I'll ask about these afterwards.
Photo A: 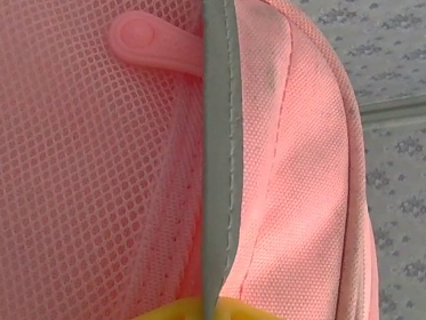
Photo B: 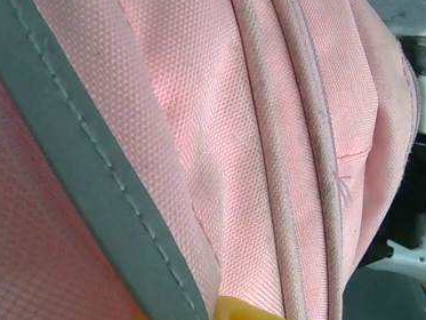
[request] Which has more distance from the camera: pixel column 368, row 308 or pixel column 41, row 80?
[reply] pixel column 368, row 308
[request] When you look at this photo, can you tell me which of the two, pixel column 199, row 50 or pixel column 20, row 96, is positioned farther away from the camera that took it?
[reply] pixel column 199, row 50
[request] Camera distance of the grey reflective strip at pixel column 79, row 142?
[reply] 62 mm
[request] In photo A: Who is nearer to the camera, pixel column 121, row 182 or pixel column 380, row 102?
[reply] pixel column 121, row 182
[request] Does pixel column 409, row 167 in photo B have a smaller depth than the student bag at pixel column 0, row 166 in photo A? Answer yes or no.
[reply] no
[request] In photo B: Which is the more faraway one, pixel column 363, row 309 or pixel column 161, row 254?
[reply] pixel column 363, row 309
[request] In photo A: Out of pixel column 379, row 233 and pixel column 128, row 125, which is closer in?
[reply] pixel column 128, row 125
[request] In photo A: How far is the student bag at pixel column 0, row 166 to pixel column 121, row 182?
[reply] 32 mm
